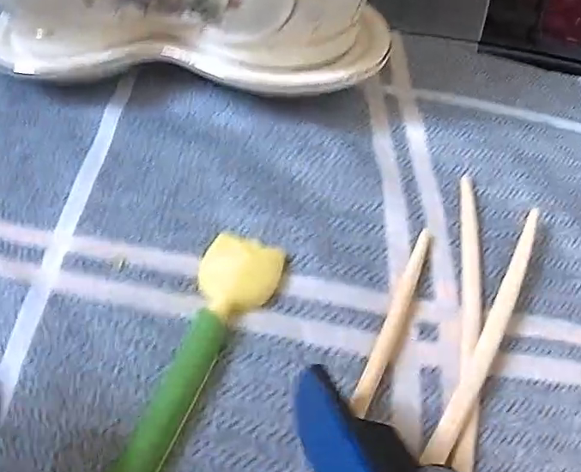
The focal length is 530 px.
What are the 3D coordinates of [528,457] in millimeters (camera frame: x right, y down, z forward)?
(72, 60, 131)

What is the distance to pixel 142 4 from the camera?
18.6cm

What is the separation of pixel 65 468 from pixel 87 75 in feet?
0.516

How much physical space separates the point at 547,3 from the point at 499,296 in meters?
1.494

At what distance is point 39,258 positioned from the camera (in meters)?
0.159

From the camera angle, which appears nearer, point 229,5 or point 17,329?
point 17,329

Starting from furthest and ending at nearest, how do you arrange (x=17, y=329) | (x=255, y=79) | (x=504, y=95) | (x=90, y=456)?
(x=504, y=95) → (x=255, y=79) → (x=17, y=329) → (x=90, y=456)

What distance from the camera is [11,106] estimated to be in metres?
0.210

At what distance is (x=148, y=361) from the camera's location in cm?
14.0

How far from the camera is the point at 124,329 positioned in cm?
14.6

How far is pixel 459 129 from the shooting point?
0.716ft

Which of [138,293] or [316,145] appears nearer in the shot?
[138,293]

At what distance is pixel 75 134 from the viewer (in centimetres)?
20.0

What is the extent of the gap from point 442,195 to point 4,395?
0.531 feet

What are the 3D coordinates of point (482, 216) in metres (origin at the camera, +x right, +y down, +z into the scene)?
(0.072, -0.007, 0.187)

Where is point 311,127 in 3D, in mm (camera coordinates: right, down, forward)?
(9, -43, 210)

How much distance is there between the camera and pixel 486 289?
0.547 ft

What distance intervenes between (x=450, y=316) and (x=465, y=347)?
0.012 metres

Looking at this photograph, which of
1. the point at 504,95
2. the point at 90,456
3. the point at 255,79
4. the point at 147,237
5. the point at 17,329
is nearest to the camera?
the point at 90,456

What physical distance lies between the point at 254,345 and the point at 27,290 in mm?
74

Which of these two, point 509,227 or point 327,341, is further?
point 509,227

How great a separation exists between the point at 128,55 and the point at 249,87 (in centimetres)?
5.3

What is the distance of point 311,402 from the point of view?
113 millimetres
